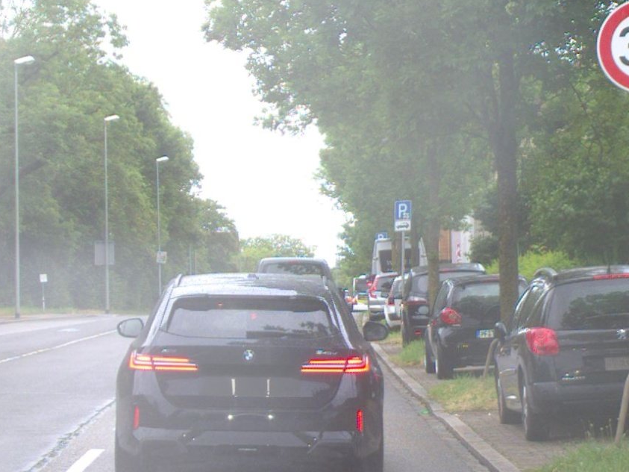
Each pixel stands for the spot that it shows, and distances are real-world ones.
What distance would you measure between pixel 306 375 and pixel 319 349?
0.74 ft

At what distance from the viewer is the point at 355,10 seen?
97.5ft

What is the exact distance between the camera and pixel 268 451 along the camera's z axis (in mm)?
16771

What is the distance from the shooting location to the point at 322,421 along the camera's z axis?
16.7 m

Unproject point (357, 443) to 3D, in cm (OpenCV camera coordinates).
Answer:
(28, 136, 1684)

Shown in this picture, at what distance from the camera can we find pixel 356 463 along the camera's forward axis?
16931 millimetres

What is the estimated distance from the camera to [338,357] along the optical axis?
16.8 metres

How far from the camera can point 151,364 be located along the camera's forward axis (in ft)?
55.2

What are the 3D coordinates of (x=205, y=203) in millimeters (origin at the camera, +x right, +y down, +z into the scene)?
(-717, -215, 16861)

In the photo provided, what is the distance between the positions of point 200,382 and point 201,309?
0.50 metres

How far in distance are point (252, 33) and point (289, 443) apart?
88.2ft

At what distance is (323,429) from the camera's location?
55.2ft

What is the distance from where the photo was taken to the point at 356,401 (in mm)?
16849

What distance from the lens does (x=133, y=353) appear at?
663 inches

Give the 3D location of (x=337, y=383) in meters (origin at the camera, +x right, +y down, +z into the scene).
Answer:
(0.15, 0.97, 16.88)
